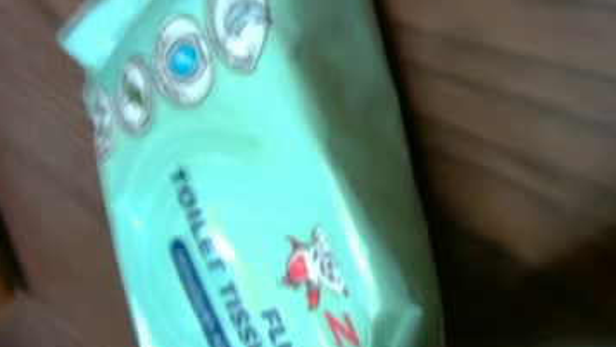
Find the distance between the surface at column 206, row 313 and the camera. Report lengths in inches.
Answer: 4.3 in
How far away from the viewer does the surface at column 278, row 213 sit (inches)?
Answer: 3.7 in
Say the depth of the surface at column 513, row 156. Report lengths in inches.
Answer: 3.3 in
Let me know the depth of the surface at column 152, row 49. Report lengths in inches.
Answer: 4.3 in
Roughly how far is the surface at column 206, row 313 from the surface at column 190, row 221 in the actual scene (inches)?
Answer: 0.7 in
